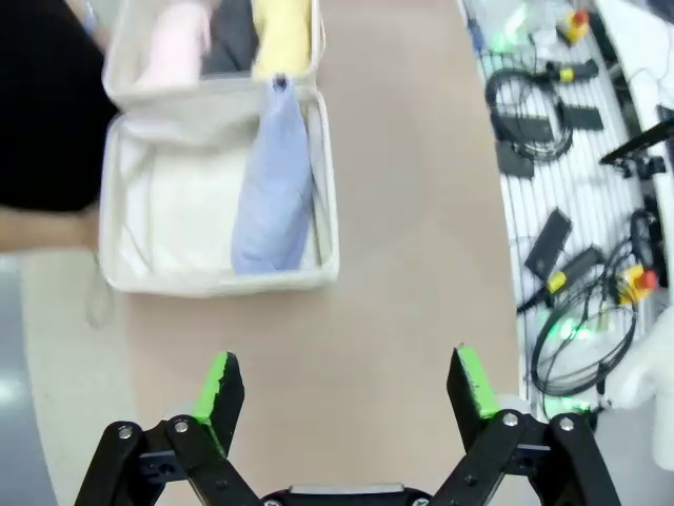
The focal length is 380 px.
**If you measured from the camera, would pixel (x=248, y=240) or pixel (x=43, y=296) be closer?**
The closer one is pixel (x=248, y=240).

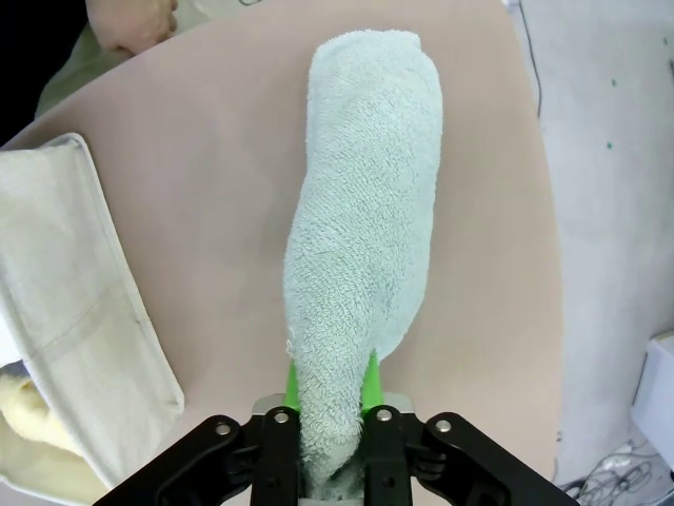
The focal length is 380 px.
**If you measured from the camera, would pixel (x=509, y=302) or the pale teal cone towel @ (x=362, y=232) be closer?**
The closer one is the pale teal cone towel @ (x=362, y=232).

